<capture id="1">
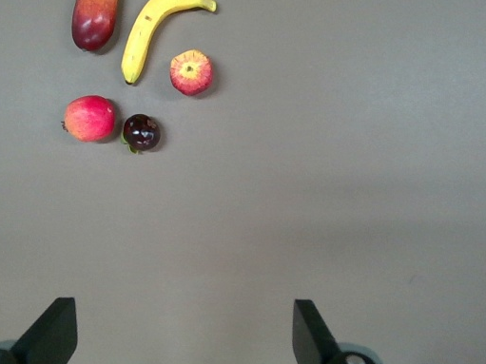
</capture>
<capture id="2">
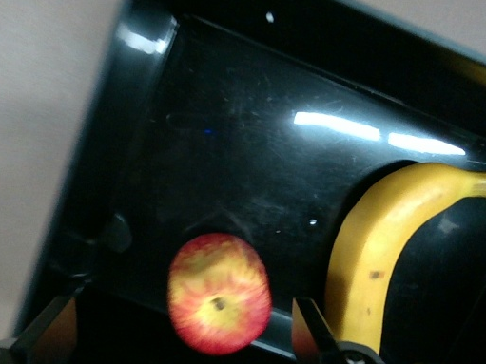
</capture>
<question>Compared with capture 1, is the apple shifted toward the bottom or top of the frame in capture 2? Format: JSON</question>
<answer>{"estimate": "bottom"}</answer>
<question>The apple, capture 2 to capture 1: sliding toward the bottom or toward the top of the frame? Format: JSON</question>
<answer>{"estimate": "toward the top"}</answer>
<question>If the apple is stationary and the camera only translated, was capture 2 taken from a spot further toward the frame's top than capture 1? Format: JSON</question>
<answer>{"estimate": "yes"}</answer>
